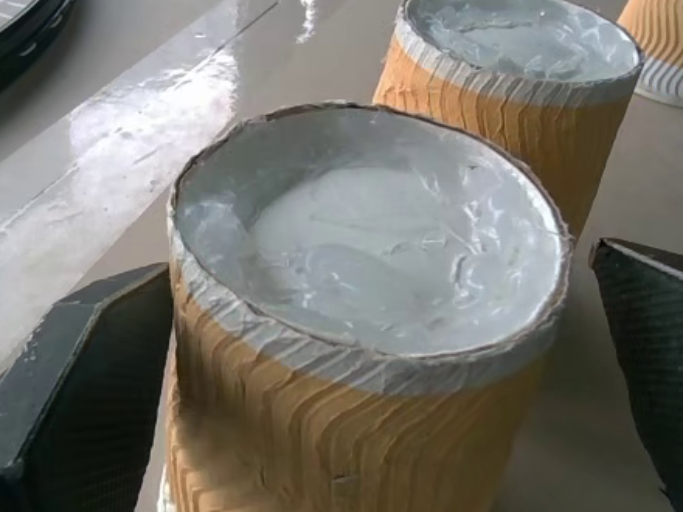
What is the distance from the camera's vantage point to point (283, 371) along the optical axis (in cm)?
7.0

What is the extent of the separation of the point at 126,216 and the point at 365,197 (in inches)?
4.85

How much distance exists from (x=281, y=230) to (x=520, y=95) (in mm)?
57

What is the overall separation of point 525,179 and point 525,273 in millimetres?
18

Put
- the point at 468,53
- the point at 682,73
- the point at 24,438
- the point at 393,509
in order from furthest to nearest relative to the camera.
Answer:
the point at 682,73
the point at 468,53
the point at 393,509
the point at 24,438

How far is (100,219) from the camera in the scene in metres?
0.191

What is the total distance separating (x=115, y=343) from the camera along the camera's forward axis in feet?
0.259

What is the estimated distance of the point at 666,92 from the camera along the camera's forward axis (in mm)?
273

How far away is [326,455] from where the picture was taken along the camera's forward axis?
0.074 meters

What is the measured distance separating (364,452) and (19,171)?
17.9 cm

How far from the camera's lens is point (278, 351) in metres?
0.069

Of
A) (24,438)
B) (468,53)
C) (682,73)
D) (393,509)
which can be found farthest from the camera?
(682,73)

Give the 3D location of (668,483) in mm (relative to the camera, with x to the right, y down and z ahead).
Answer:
(42, 29, 79)

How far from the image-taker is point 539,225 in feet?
0.282

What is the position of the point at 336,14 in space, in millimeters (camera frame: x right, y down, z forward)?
(-3, -127, 318)

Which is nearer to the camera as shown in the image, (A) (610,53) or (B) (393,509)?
(B) (393,509)

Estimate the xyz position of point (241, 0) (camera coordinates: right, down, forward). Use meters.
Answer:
(-0.053, -0.135, 0.318)

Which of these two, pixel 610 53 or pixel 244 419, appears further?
pixel 610 53

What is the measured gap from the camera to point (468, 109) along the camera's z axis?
0.119 meters

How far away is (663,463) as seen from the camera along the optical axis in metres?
0.080

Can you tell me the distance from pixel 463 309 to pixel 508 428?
0.020 meters

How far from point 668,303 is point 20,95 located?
9.42 inches

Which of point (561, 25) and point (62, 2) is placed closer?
point (561, 25)
